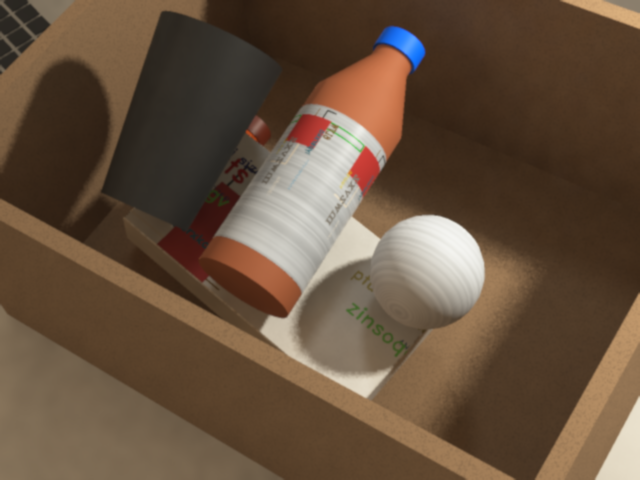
[INFO] closer to camera (the cup seen at 186,117 vs the point at 157,268): The cup seen at 186,117.
[INFO] the bottle seen at 314,179 camera distance: 24.4 in.
[INFO] depth at the point at 554,396: 27.0 in.
[INFO] the ball seen at 427,272 depth: 23.8 in.
[INFO] distance the ball seen at 427,272 to the bottle seen at 314,179: 3.3 in.
[INFO] measured distance the cup seen at 186,117 to the point at 439,3: 7.8 in.
